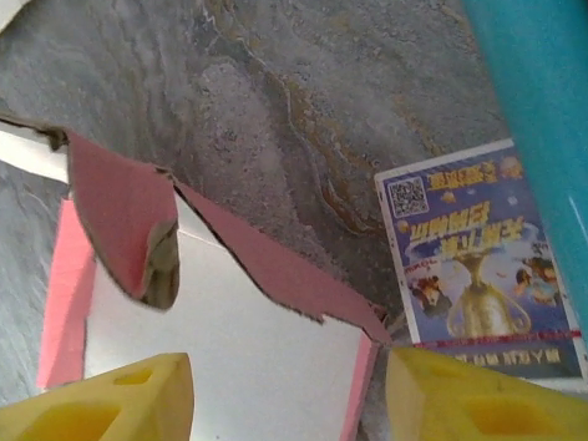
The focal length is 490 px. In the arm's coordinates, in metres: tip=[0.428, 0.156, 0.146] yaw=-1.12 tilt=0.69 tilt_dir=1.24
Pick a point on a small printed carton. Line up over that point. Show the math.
Small printed carton: pixel (476, 264)
Going straight down, the gripper lands at: (433, 283)
Offset right in the picture ≈ 0.016 m
Offset up in the picture ≈ 0.008 m
Picture right, in the arm's axes = (cos(yaw), sin(yaw)) = (cos(-1.12), sin(-1.12)) = (0.436, -0.900)
Picture up, in the arm's axes = (-sin(yaw), cos(yaw)) = (0.900, 0.436)
Move = offset right · picture right + offset up · picture up = 0.016 · (0.436, -0.900) + 0.008 · (0.900, 0.436) = (0.014, -0.011) m
New position = tip + move = (0.428, 0.156) + (0.014, -0.011) = (0.442, 0.145) m
Length of the move = √(0.014² + (-0.011)²) = 0.018 m
Lined up before the move (within 0.02 m)? 0.018 < 0.02, so yes
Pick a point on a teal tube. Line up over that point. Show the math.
Teal tube: pixel (545, 113)
Going straight down, the gripper lands at: (433, 283)
Offset right in the picture ≈ 0.042 m
Offset up in the picture ≈ 0.056 m
Picture right, in the arm's axes = (cos(yaw), sin(yaw)) = (cos(-1.12), sin(-1.12)) = (0.436, -0.900)
Picture up, in the arm's axes = (-sin(yaw), cos(yaw)) = (0.900, 0.436)
Move = offset right · picture right + offset up · picture up = 0.042 · (0.436, -0.900) + 0.056 · (0.900, 0.436) = (0.069, -0.013) m
New position = tip + move = (0.428, 0.156) + (0.069, -0.013) = (0.497, 0.143) m
Length of the move = √(0.069² + (-0.013)²) = 0.070 m
Lined up before the move (within 0.02 m)? 0.070 ≥ 0.02, so no
